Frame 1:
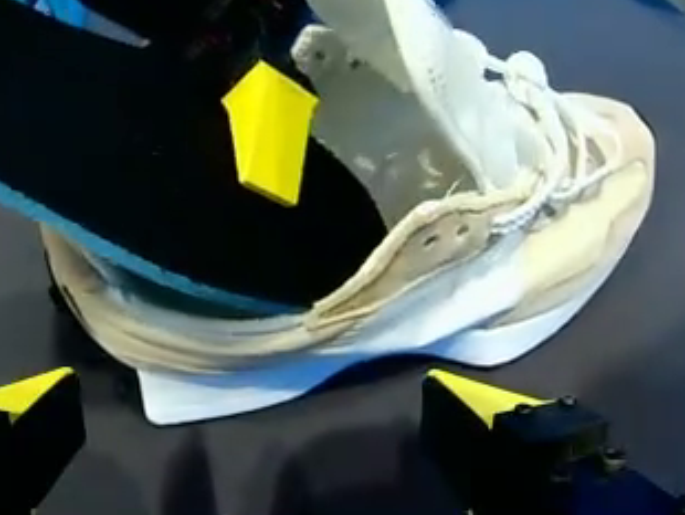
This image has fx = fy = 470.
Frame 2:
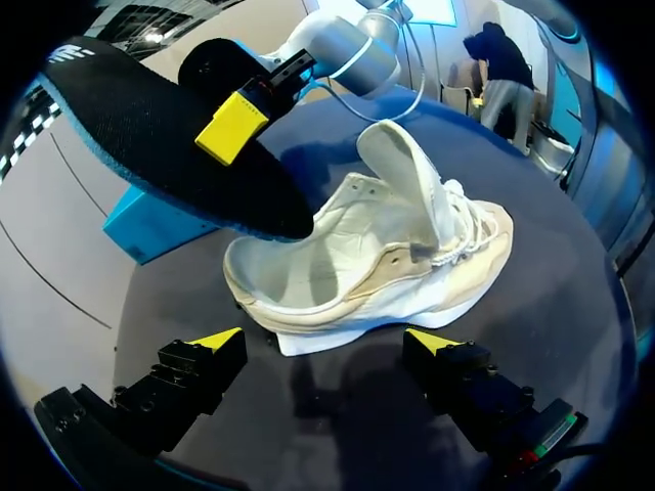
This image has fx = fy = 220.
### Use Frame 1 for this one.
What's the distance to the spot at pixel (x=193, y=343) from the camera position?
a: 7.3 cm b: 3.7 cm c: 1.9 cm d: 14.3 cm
d

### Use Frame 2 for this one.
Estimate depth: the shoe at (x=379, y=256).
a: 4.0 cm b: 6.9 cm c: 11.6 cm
c

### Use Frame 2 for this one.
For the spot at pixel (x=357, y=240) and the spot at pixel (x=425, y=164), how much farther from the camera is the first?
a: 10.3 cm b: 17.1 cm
a

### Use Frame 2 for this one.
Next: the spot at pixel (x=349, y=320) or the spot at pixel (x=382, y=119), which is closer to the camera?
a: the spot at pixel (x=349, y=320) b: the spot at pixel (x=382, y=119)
a

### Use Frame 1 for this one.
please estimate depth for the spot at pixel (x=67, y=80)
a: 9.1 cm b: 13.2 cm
a

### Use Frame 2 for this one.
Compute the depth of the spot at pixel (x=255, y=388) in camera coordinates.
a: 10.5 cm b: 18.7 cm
b

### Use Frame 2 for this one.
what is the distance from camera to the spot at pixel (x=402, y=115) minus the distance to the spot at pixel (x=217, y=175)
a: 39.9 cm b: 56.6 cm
a

